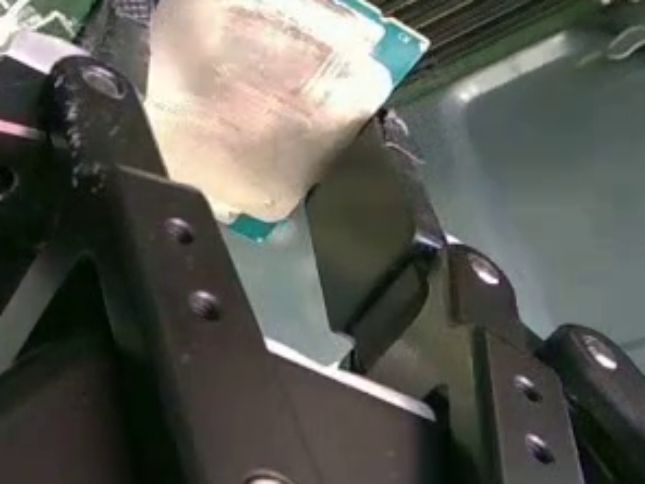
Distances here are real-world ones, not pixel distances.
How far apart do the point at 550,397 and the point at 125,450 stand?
0.052 meters

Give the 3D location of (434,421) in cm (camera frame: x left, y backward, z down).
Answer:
(-1.2, -9.8, 1.9)

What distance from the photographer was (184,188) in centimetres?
9.4

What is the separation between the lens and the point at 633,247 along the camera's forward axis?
0.245 m

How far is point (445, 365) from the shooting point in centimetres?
10.6

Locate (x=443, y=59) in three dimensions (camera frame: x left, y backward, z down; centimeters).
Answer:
(-4.2, -31.0, -6.5)

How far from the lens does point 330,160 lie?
15.5 cm

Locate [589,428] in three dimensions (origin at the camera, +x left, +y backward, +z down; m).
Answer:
(-0.032, -0.114, 0.022)

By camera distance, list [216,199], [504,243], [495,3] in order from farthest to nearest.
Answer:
[495,3] > [504,243] > [216,199]

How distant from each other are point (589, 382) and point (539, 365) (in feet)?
0.036

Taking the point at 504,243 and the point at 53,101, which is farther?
the point at 504,243

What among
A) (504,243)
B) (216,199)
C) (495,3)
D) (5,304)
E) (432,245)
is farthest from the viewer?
(495,3)

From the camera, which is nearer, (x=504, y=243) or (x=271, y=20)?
(x=271, y=20)

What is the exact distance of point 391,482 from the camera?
0.085 m

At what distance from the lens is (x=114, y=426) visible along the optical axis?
0.071 m

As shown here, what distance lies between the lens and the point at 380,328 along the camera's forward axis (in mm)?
127

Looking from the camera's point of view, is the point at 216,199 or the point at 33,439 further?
the point at 216,199

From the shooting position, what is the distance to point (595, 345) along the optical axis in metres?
0.122

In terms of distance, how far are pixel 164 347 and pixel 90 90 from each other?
4.7 centimetres

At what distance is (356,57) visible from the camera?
14.3cm

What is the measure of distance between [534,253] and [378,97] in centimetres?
12.3
